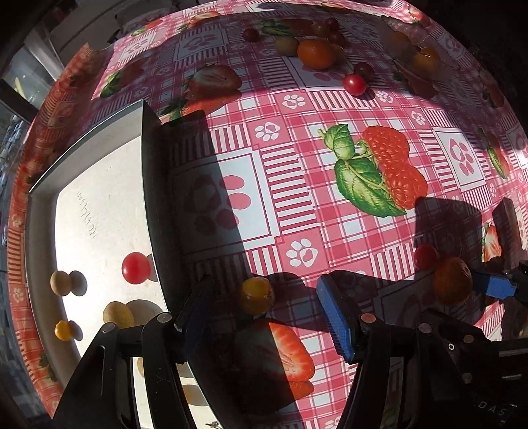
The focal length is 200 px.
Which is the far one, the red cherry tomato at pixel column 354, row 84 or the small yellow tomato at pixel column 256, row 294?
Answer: the red cherry tomato
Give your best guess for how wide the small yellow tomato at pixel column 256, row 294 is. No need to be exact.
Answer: roughly 2 centimetres
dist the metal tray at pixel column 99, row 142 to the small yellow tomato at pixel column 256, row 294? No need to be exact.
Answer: roughly 18 centimetres
